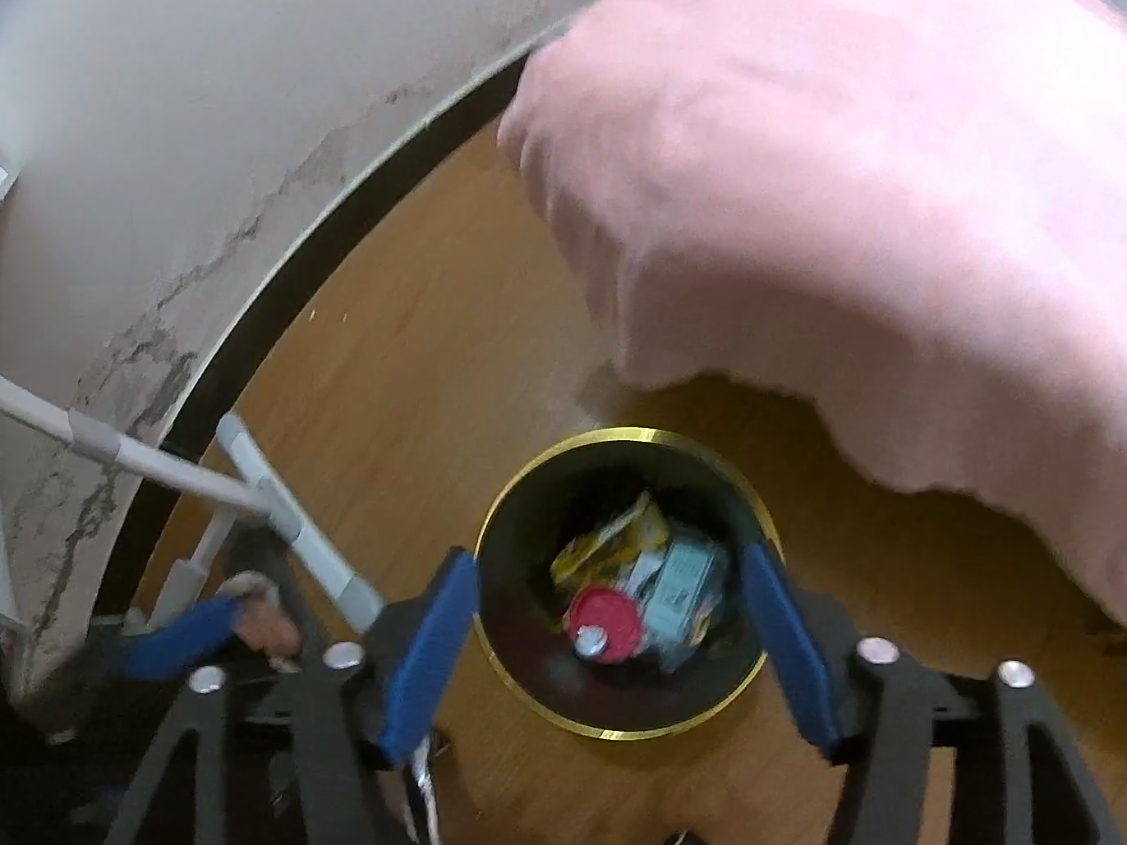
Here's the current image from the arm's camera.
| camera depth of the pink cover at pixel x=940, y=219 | 22.8 centimetres |
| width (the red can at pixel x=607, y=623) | 9.0 centimetres |
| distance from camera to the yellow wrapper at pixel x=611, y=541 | 53.1 centimetres |
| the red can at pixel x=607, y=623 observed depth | 51.9 centimetres |
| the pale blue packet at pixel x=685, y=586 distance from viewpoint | 50.8 centimetres |
